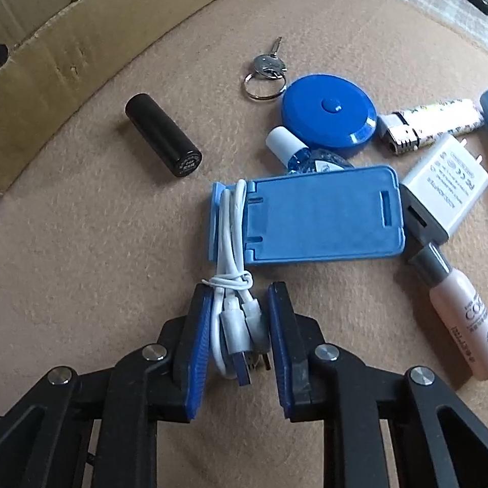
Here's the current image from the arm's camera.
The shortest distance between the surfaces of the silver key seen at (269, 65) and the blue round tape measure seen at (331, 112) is 0.7 inches.
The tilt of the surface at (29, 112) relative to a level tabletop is 82 degrees.
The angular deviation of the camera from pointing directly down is 17 degrees.
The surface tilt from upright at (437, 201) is 88 degrees.
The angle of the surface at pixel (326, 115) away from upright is 88 degrees.
